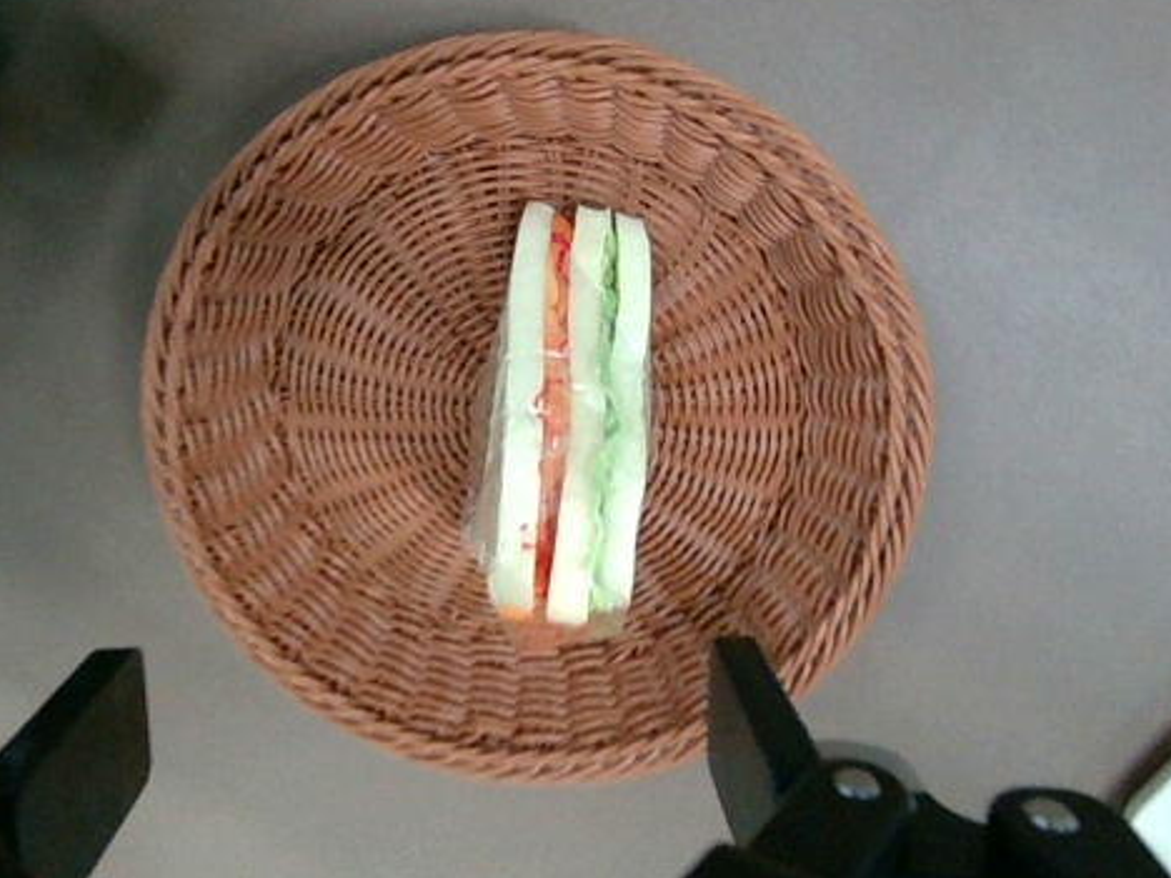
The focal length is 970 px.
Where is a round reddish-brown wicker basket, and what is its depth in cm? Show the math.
Pixel: (324, 321)
Edge pixels: (206, 592), (866, 215)
Size in the image = √((866 - 206)² + (592 - 215)²) = 760 px
Physical size ≈ 28.9 cm
Depth = focal length · physical size / size in the image = 970 · 28.9 / 760 = 36.9 cm
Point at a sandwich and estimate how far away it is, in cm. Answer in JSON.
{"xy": [559, 509], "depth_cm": 30.2}
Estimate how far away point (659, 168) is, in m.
0.376
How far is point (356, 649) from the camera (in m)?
0.409
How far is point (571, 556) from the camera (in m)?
0.296
